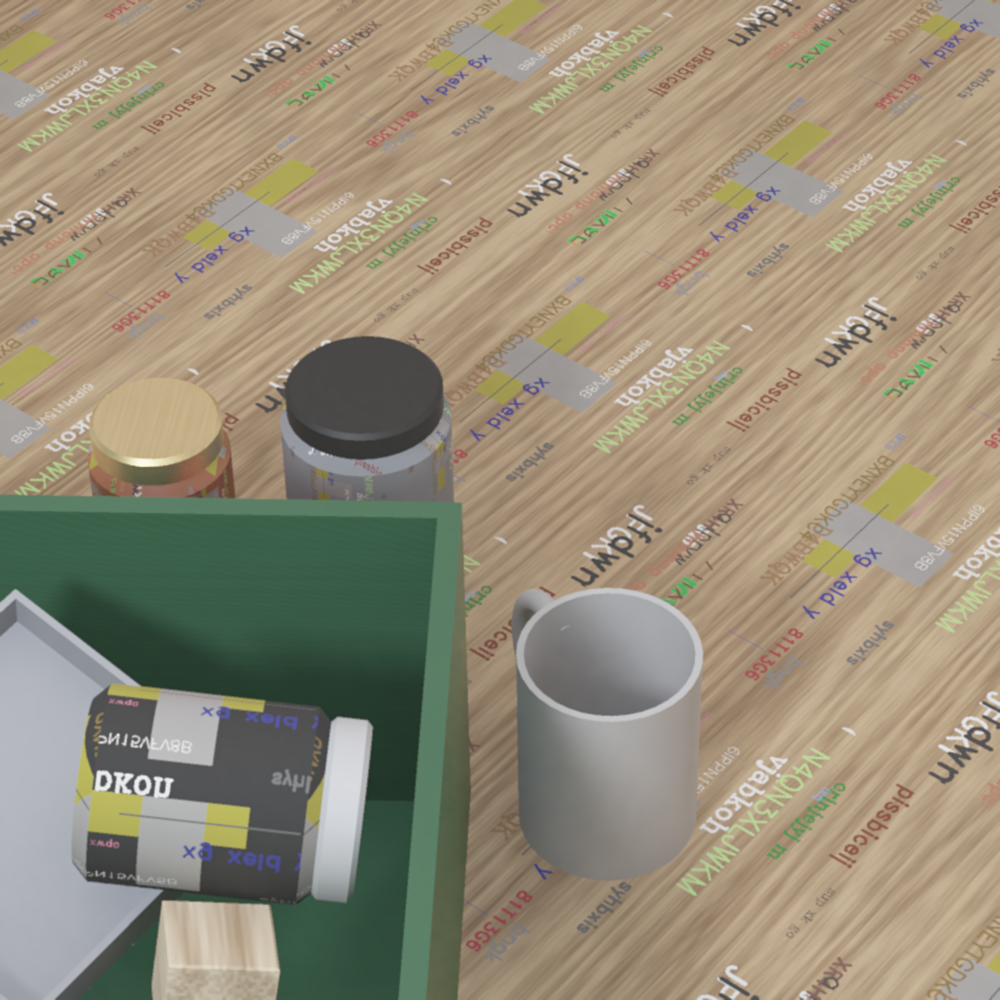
Depth of the jar @ (219, 796) from the viewer? (in metres)

1.13 m

Which of the point at (633, 199) and the mug @ (606, 766) is at the front, depth-wise?

the mug @ (606, 766)

Which one is more in the foreground, the cube @ (215, 952) or the point at (412, 358)?

the cube @ (215, 952)

